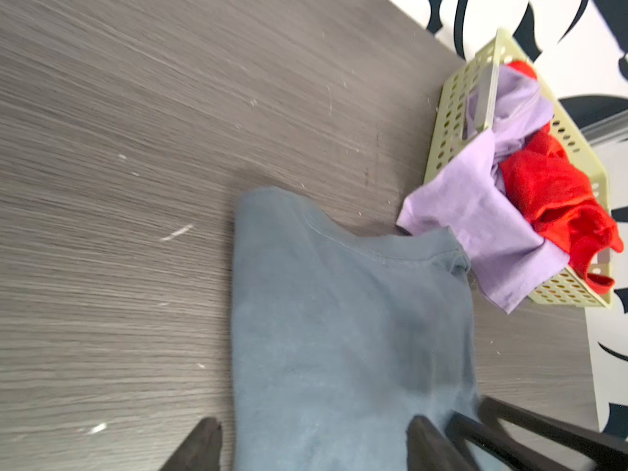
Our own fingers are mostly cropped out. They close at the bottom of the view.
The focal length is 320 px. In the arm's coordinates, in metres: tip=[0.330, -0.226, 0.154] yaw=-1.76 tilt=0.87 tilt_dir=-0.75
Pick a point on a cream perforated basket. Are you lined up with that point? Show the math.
Cream perforated basket: at (566, 290)
Spot straight below the gripper: (192, 385)
Offset right in the picture ≈ 0.429 m
Offset up in the picture ≈ 0.078 m
Picture right, in the arm's axes = (cos(yaw), sin(yaw)) = (cos(-1.76), sin(-1.76)) = (-0.188, -0.982)
Picture up, in the arm's axes = (-sin(yaw), cos(yaw)) = (0.982, -0.188)
Move = offset right × picture right + offset up × picture up = 0.429 × (-0.188, -0.982) + 0.078 × (0.982, -0.188) = (-0.004, -0.436) m
New position = tip + move = (0.330, -0.226) + (-0.004, -0.436) = (0.326, -0.662) m
Length of the move = √((-0.004)² + (-0.436)²) = 0.436 m
Lined up (within 0.02 m)? 0.436 ≥ 0.02, so no
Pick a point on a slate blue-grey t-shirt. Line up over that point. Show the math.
Slate blue-grey t-shirt: at (351, 318)
Spot straight below the gripper: (192, 385)
Offset right in the picture ≈ 0.116 m
Offset up in the picture ≈ 0.042 m
Picture right, in the arm's axes = (cos(yaw), sin(yaw)) = (cos(-1.76), sin(-1.76)) = (-0.188, -0.982)
Picture up, in the arm's axes = (-sin(yaw), cos(yaw)) = (0.982, -0.188)
Move = offset right × picture right + offset up × picture up = 0.116 × (-0.188, -0.982) + 0.042 × (0.982, -0.188) = (0.019, -0.122) m
New position = tip + move = (0.330, -0.226) + (0.019, -0.122) = (0.349, -0.348) m
Length of the move = √(0.019² + (-0.122)²) = 0.123 m
Lined up already (within 0.02 m)? 0.123 ≥ 0.02, so no
